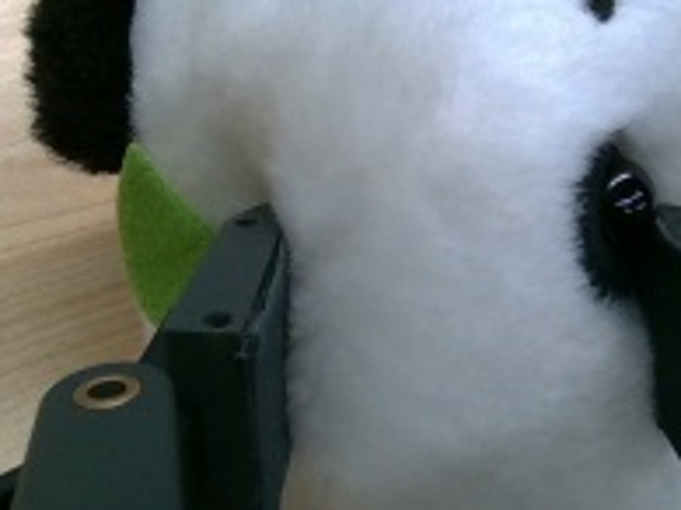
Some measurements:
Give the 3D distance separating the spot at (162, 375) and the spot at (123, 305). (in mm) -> 92
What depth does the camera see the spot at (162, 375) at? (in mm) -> 71
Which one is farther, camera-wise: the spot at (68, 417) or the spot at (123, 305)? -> spot at (123, 305)
